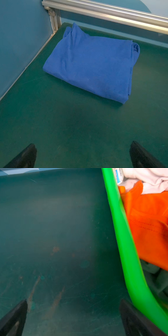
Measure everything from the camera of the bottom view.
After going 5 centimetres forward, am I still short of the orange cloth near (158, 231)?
yes
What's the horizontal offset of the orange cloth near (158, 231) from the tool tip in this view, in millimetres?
right 121 millimetres
